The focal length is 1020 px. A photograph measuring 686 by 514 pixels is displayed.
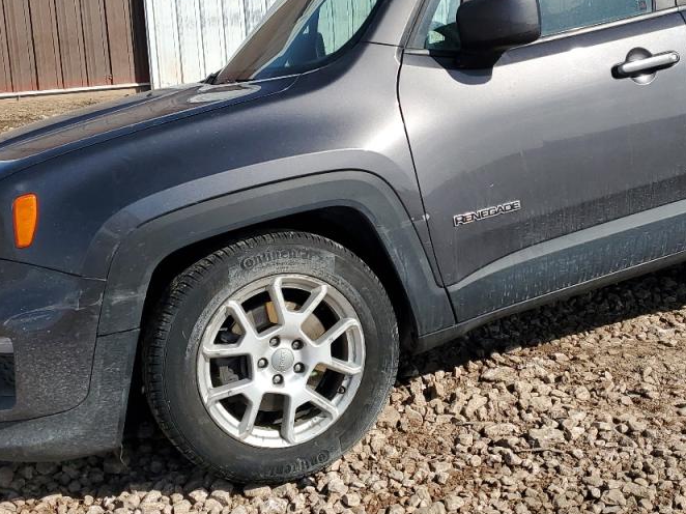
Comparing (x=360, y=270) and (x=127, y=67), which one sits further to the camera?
(x=127, y=67)

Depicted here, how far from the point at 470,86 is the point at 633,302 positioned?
5.27ft

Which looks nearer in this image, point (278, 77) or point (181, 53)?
point (278, 77)

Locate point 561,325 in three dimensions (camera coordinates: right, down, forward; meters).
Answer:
(0.92, 0.29, 4.29)

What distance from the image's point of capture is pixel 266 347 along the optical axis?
3.17m

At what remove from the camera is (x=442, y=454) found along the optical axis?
3432 millimetres

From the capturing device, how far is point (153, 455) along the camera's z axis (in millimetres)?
3625

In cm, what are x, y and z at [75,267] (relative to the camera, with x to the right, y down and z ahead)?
(-76, 3, 304)

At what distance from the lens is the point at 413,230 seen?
328 cm

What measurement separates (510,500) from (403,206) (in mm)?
952

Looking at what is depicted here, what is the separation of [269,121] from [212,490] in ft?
3.84

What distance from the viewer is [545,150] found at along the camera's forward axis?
3382 mm

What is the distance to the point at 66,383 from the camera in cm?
312

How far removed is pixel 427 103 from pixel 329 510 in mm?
1301

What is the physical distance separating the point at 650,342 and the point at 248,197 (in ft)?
6.11

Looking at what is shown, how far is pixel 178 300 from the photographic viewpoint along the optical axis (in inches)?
122

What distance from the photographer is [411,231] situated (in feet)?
10.8

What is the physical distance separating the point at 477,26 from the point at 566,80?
437 mm

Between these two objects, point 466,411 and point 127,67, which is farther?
point 127,67

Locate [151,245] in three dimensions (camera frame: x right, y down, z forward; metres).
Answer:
(-0.55, -0.04, 3.05)

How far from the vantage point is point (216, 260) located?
123 inches
